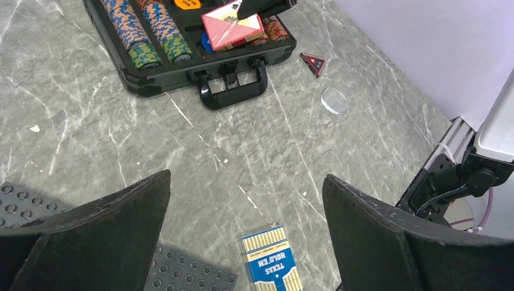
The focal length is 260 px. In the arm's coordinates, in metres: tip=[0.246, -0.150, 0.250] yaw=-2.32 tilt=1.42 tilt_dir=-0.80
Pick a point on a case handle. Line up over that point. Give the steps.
Case handle: pixel (225, 98)
Where the gripper would land: (192, 245)
Error right in the picture: about 0.021 m
Error up in the picture: about 0.233 m
Picture right, in the arm's axes = (cos(yaw), sin(yaw)) = (cos(-2.32), sin(-2.32)) = (-0.681, -0.732)
Picture up, in the arm's axes = (-sin(yaw), cos(yaw)) = (0.732, -0.681)
Move = error right * picture right + error up * picture up = 0.021 * (-0.681, -0.732) + 0.233 * (0.732, -0.681) = (0.156, -0.174) m
Goal = tip + move = (0.246, -0.150) + (0.156, -0.174) = (0.402, -0.324) m
Distance to move = sqrt(0.156^2 + (-0.174)^2) = 0.234 m
Lined up before moving (within 0.02 m)? 0.234 >= 0.02, so no
